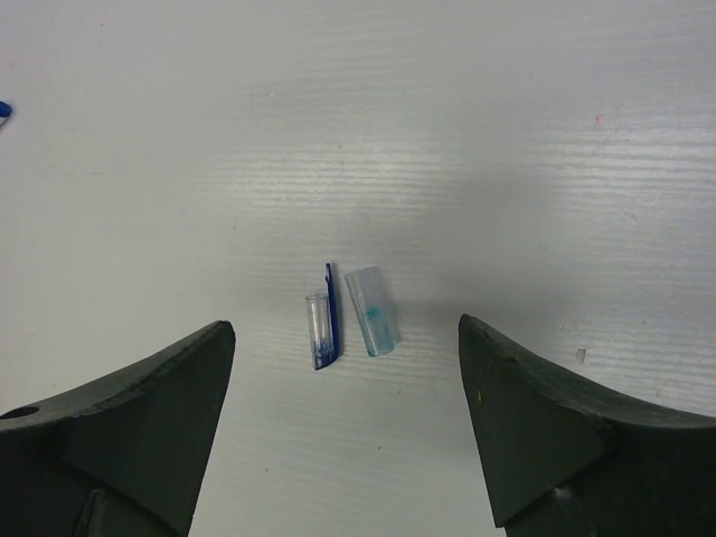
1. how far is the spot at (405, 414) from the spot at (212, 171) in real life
Measured point to point, the spot at (212, 171) and the spot at (405, 414) are 15.0 cm apart.
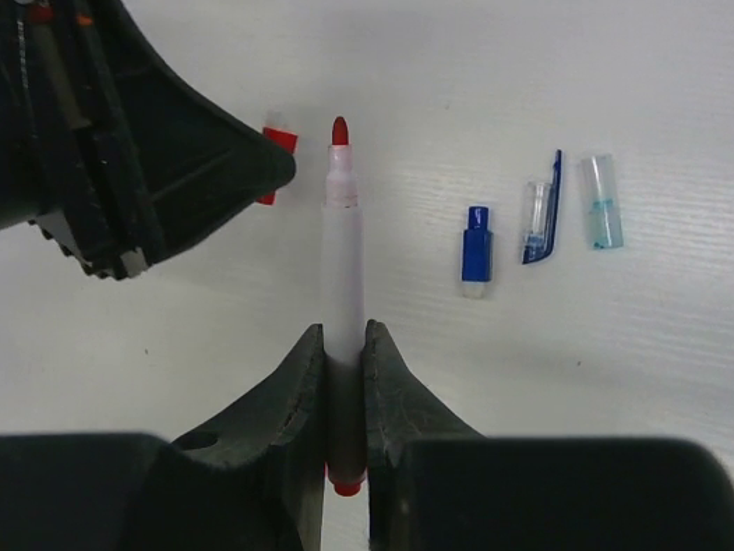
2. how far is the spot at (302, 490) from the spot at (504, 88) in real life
Measured point to point, the spot at (504, 88) and the spot at (302, 490) are 21.1 cm apart.
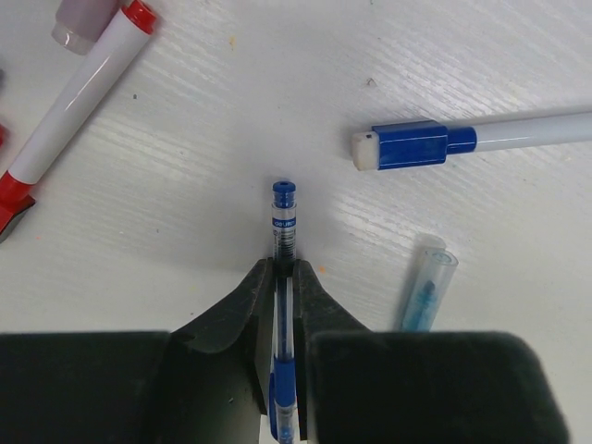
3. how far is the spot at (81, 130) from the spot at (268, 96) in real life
Measured point to point, the spot at (268, 96) and the spot at (81, 130) are 6.5 cm apart.
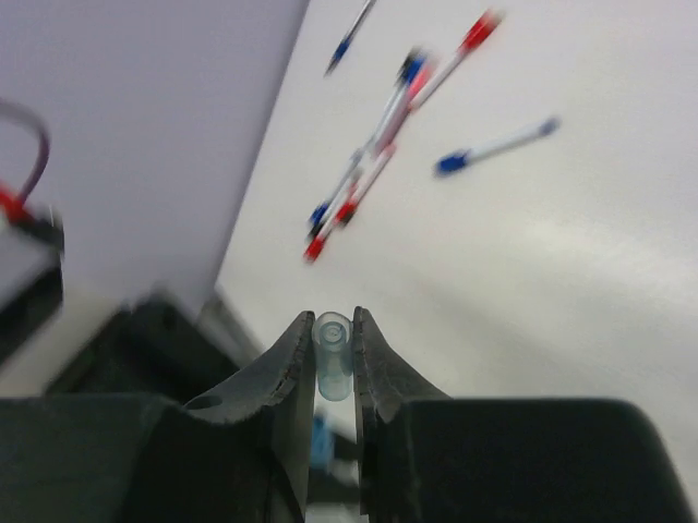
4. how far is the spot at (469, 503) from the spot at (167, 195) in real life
Measured point to point, the spot at (167, 195) and the spot at (469, 503) are 72.7 cm apart.
